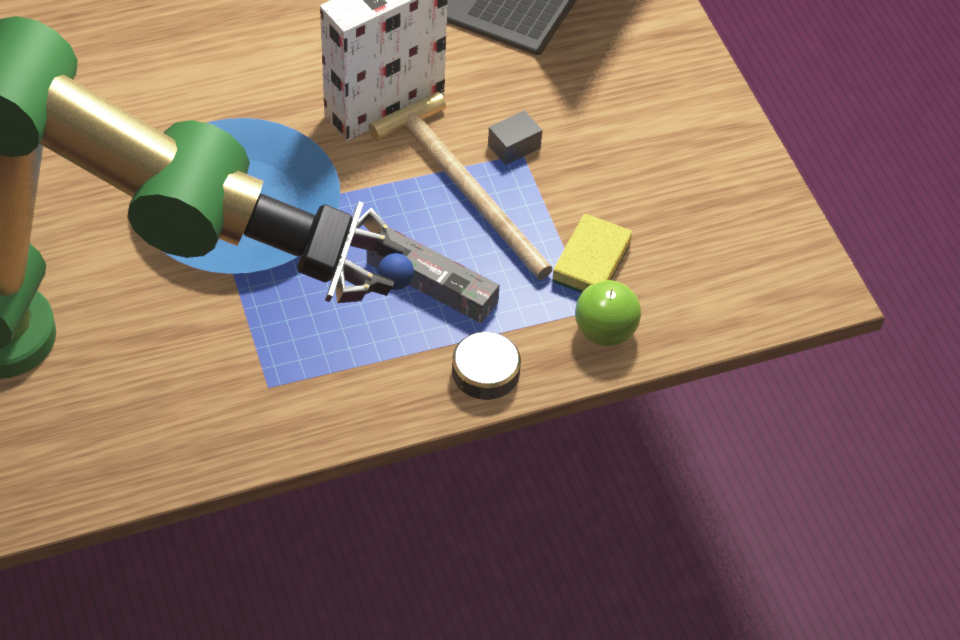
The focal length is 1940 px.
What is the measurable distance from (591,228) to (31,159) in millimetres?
772

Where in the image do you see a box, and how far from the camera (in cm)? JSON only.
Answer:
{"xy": [445, 279], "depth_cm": 247.4}

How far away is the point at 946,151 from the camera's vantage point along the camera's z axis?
373.8cm

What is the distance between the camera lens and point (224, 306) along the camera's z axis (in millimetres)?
2484

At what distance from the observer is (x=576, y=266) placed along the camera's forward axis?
250.9 centimetres

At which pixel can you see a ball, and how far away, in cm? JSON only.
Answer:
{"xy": [397, 270], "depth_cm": 211.1}

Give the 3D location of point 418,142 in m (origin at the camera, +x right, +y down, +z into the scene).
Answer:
(-0.084, -0.242, 2.652)

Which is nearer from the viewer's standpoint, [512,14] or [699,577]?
[512,14]

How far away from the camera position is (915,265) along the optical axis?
3.57 m

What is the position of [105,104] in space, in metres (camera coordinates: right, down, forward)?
(-0.395, -0.227, 2.047)

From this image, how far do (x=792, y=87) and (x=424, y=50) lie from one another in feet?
4.56

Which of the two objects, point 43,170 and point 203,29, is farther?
point 203,29

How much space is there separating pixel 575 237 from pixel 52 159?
0.71 meters

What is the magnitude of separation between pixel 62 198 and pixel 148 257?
15.7cm

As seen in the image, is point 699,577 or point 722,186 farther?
point 699,577

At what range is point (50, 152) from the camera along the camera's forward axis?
262.9cm

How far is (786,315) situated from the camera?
2509mm

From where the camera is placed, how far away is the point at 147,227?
6.797 ft

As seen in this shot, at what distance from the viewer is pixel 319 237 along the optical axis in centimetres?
209.8
